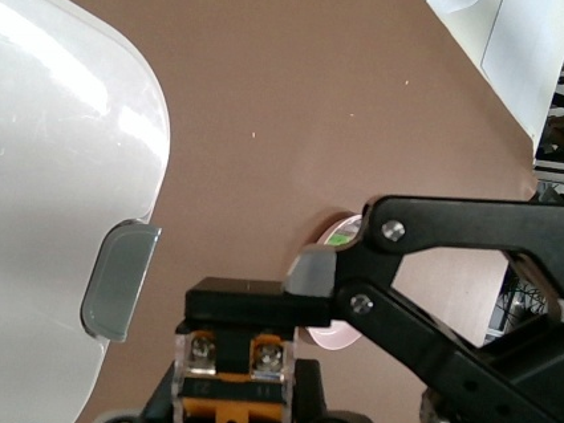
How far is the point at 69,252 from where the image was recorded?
247 millimetres

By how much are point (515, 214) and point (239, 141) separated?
0.391 meters

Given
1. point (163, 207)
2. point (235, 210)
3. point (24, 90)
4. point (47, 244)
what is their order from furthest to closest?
point (235, 210) → point (163, 207) → point (47, 244) → point (24, 90)

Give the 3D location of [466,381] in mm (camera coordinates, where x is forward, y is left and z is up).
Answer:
(128, -46, -42)

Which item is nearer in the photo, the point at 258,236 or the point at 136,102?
the point at 136,102

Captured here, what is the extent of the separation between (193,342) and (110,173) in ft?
0.472

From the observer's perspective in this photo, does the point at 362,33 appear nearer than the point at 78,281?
No

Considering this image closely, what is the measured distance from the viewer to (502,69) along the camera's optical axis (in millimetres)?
927

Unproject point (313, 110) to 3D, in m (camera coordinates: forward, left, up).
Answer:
(0.581, -0.036, 0.114)

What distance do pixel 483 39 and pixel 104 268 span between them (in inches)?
31.40

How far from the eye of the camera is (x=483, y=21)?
0.844 meters

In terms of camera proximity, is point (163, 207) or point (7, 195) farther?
point (163, 207)

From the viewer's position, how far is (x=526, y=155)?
1.082 metres

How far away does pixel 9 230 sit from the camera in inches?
8.86

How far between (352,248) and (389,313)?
0.023 meters

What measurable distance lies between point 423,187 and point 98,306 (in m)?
0.624

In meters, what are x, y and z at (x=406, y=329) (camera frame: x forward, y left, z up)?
(0.132, -0.032, -0.030)

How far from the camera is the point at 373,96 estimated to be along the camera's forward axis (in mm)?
656

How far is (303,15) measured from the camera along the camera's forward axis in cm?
53.9

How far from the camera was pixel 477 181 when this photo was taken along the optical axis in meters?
0.929

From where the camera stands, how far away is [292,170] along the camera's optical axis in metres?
0.575

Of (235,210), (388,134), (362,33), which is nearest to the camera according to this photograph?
(235,210)

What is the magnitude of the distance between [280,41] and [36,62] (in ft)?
1.117
